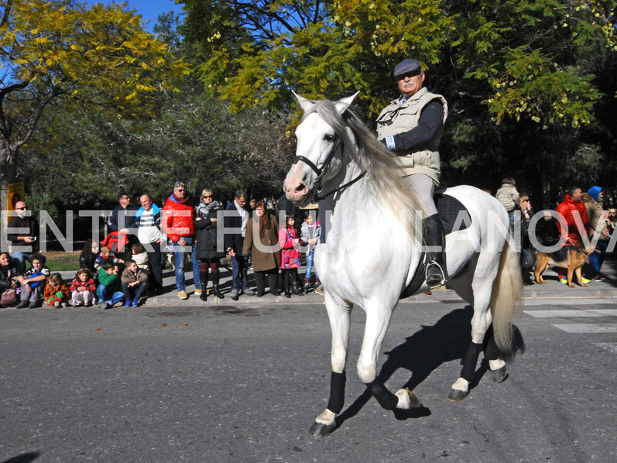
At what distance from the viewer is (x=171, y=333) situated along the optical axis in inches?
298

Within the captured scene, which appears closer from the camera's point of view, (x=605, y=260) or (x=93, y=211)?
(x=93, y=211)

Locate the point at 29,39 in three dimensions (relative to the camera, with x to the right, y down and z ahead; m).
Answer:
(-6.19, -4.24, 12.61)

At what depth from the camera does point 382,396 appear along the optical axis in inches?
160

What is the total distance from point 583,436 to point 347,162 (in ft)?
8.10

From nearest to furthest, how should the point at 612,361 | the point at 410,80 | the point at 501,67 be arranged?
the point at 410,80 → the point at 612,361 → the point at 501,67

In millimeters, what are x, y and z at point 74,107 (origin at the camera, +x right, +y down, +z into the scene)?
(-6201, -3295, 15117)

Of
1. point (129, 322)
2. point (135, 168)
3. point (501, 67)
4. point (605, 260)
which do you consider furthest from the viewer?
point (135, 168)

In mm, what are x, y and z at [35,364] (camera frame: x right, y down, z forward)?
(-2860, 1389, 5959)

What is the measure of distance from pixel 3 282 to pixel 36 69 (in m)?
5.06

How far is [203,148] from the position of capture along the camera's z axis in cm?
2515

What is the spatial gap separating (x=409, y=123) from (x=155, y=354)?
148 inches

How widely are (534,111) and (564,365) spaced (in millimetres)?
8404

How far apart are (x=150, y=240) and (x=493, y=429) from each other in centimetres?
829

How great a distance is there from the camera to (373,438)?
3.97 m

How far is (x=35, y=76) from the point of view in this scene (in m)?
12.5

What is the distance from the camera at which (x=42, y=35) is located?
12.8 m

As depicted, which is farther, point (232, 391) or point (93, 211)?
point (93, 211)

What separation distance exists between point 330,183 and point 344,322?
41.2 inches

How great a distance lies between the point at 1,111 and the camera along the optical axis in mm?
13254

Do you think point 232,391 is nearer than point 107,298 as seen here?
Yes

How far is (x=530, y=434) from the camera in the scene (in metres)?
3.98

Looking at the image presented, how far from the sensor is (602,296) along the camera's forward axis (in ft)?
34.7
